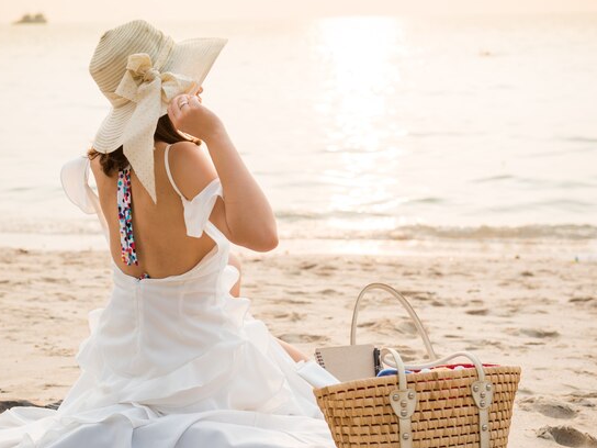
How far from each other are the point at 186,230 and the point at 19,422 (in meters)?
1.08

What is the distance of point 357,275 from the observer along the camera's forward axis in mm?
7002

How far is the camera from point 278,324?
539 cm

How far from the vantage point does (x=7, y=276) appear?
6.76 metres

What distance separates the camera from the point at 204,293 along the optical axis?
2.79m

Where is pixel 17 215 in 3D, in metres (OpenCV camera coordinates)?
(-3.32, -0.10, 10.91)

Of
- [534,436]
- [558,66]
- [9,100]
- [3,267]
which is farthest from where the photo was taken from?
[558,66]

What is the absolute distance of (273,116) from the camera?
919 inches

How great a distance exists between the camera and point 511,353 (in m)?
4.84

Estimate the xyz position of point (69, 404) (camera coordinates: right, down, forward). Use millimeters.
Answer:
(-762, 601, 3079)

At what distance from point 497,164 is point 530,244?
264 inches

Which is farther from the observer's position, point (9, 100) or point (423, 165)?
point (9, 100)

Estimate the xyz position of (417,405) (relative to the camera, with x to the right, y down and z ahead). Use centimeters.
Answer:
(30, 46, 236)

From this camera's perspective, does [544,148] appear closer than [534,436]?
No

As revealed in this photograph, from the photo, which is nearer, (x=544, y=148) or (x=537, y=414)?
(x=537, y=414)

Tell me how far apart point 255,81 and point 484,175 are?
796 inches

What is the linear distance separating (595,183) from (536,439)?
997 cm

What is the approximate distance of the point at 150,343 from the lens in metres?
2.80

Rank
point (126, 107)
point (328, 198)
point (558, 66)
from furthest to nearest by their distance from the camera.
point (558, 66), point (328, 198), point (126, 107)

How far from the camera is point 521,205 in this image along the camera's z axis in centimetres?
1143

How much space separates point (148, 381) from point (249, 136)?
1700 cm

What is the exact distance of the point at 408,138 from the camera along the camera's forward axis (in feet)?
63.3

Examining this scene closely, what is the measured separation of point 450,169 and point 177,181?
12765 millimetres
